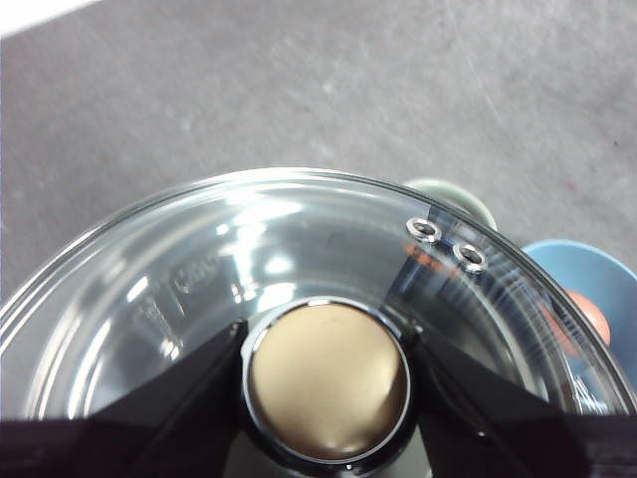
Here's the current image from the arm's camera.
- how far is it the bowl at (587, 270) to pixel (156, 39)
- Roughly 49.5 centimetres
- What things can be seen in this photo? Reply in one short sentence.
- There is a clear lid with a knob, black gripper fingers, a blue bowl with a round orange-pink item, a pale green dish and a grey surface.
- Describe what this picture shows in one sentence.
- A clear lid with a round tan-topped knob is close to the camera above a grey surface, with a blue bowl and a pale green dish partly hidden behind it.
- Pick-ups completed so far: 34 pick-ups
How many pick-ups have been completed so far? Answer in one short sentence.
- So far, 34 pick-ups have been completed.
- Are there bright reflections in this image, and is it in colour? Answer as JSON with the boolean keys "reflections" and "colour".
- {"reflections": true, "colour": true}
